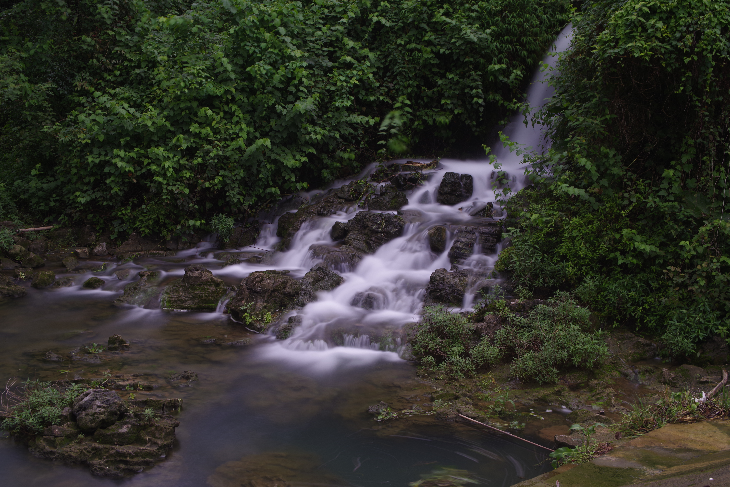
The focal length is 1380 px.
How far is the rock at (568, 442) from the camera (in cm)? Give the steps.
Edges: (553, 440), (582, 442)
True span ≈ 18.4 cm
Apparent span = √((582 − 553)² + (442 − 440)²) = 29 px
Distance = focal length × true span / apparent span = 1380 × 18.4 / 29 = 875.6 cm
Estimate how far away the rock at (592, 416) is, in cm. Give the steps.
Edges: (566, 415), (614, 421)
True span ≈ 32.6 cm
Apparent span = √((614 − 566)² + (421 − 415)²) = 48 px
Distance = focal length × true span / apparent span = 1380 × 32.6 / 48 = 937.2 cm
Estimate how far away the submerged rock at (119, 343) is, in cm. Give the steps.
Edges: (107, 346), (129, 346)
True span ≈ 19.4 cm
Apparent span = 129 − 107 = 22 px
Distance = focal length × true span / apparent span = 1380 × 19.4 / 22 = 1216.9 cm
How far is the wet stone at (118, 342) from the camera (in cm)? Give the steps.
Edges: (107, 347), (129, 346)
True span ≈ 19.6 cm
Apparent span = √((129 − 107)² + (347 − 346)²) = 22 px
Distance = focal length × true span / apparent span = 1380 × 19.6 / 22 = 1229.5 cm
